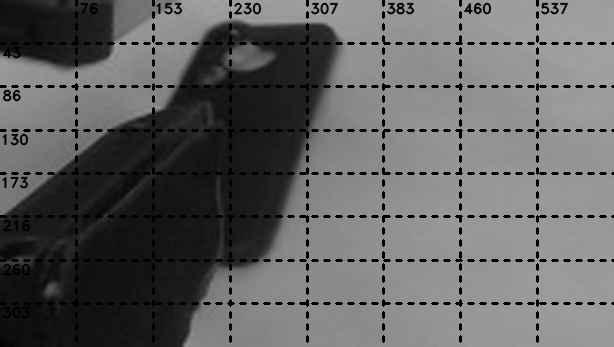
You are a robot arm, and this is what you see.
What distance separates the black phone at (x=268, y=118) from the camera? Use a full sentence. The distance from the camera to the black phone at (x=268, y=118) comes out to 361 millimetres.
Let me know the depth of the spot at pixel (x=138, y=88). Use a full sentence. The spot at pixel (x=138, y=88) has a depth from the camera of 423 millimetres.
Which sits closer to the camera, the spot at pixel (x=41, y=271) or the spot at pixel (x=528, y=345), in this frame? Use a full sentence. Comparing how far the spot at pixel (x=41, y=271) and the spot at pixel (x=528, y=345) are from the camera, the nearer is the spot at pixel (x=41, y=271).
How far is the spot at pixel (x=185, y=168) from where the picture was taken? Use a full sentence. The distance between the lens and the spot at pixel (x=185, y=168) is 88 millimetres.
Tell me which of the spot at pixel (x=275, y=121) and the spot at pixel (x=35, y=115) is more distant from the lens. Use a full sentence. Checking the spot at pixel (x=275, y=121) against the spot at pixel (x=35, y=115), the farther from the camera turns out to be the spot at pixel (x=35, y=115).
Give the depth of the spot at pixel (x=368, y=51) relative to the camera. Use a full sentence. The picture puts the spot at pixel (x=368, y=51) at a depth of 401 millimetres.
